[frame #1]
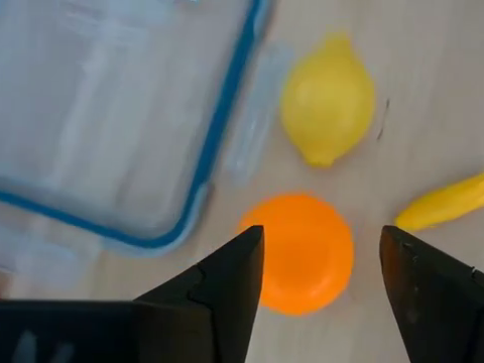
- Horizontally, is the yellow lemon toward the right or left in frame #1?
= right
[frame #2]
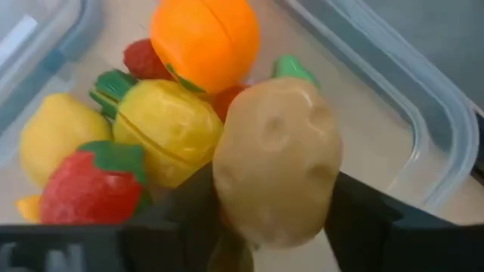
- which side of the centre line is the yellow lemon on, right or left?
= left
